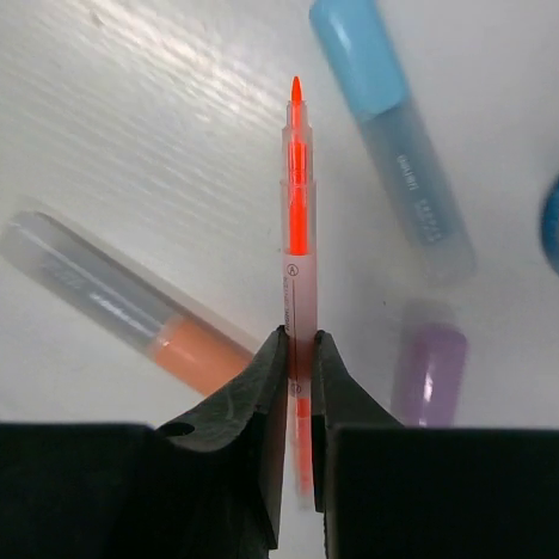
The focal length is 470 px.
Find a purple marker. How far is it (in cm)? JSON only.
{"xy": [432, 357], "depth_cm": 19.6}
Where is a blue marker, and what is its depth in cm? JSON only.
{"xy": [350, 29], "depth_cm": 16.1}
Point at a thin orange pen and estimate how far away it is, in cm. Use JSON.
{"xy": [300, 245], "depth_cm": 13.3}
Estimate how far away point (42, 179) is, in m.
0.187
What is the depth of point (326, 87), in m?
0.181
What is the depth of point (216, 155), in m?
0.186
